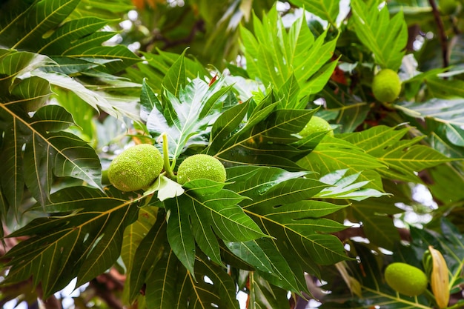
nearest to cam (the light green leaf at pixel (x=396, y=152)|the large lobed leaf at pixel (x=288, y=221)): large lobed leaf
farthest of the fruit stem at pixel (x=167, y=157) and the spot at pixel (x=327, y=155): spot at pixel (x=327, y=155)
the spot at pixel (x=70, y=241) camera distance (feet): 6.0
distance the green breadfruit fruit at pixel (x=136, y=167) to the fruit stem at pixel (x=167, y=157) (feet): 0.3
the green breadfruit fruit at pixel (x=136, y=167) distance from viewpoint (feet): 5.4
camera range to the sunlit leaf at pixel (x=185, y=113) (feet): 6.1
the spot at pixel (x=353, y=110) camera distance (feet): 8.0
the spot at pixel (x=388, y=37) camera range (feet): 7.8
